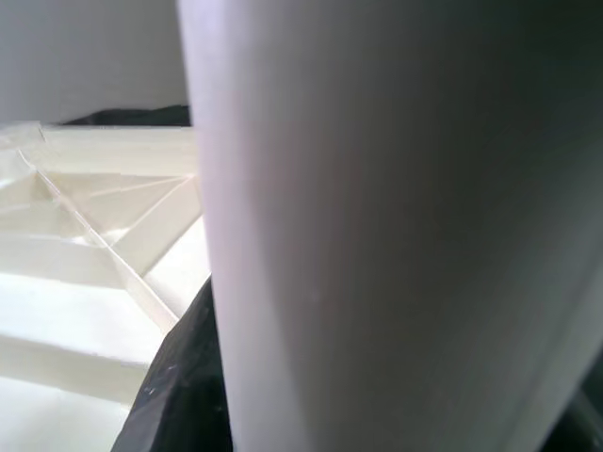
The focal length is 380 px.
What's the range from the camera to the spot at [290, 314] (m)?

0.057 m, roughly.

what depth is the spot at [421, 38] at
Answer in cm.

Maybe 3.8 cm.

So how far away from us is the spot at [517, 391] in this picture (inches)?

Roughly 2.6 in.

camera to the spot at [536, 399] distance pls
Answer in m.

Looks like 0.066 m.

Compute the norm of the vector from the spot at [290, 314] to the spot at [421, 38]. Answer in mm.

Roughly 40 mm.

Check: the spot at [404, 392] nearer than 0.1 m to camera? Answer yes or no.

Yes.

